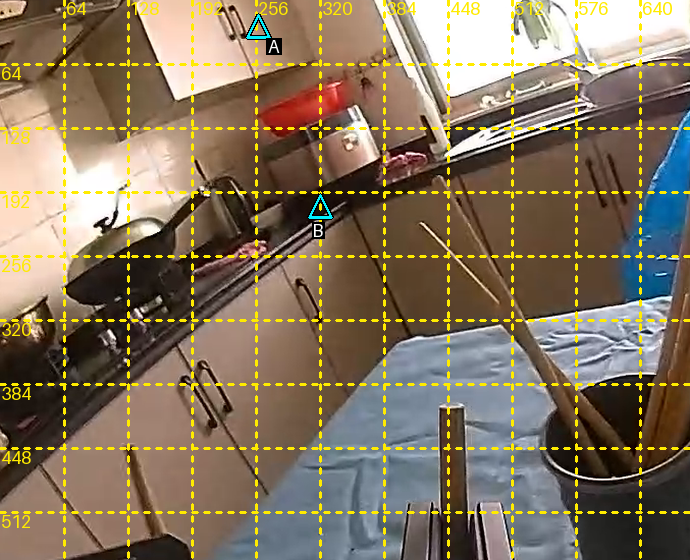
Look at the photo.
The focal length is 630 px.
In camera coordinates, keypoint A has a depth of two hundred five centimetres.
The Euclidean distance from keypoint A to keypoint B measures seventy-three centimetres.
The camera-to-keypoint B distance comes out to one hundred eighty-six centimetres.
